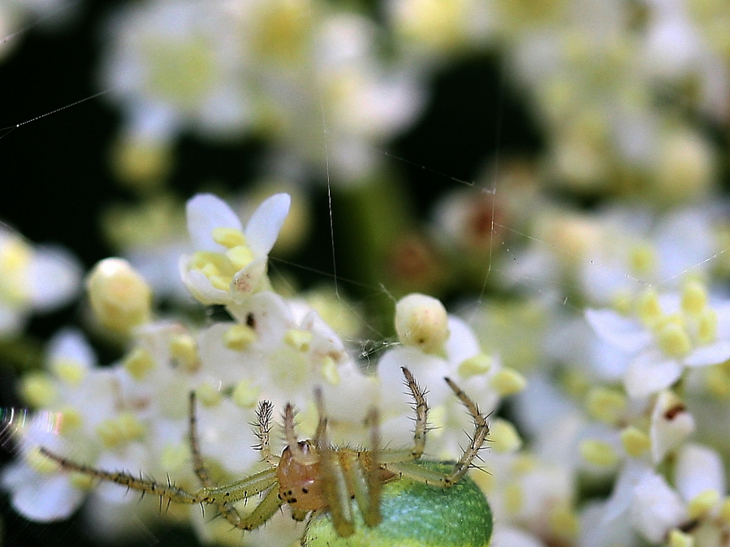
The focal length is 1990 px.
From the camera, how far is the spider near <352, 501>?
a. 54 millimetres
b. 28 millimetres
a
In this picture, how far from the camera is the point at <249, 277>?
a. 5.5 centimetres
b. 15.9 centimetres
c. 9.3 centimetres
a
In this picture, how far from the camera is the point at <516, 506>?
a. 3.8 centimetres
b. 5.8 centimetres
b
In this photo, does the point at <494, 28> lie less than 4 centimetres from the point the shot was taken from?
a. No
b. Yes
a
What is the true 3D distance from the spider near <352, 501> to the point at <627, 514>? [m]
0.009 metres
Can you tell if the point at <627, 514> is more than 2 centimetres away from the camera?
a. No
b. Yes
b
